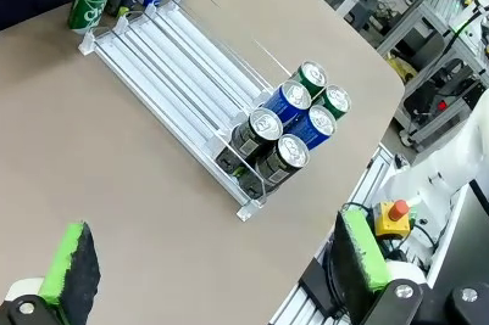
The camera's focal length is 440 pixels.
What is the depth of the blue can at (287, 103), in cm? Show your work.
True span ≈ 5.7 cm
Opposite edges: (278, 115), (303, 86)
Span in the image = √((303 - 278)² + (115 - 86)²) = 38 px
Distance from the camera = focal length × true span / span in the image = 440 × 5.7 / 38 = 66.0 cm
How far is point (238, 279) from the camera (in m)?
0.582
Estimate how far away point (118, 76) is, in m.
0.695
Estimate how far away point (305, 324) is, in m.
0.737
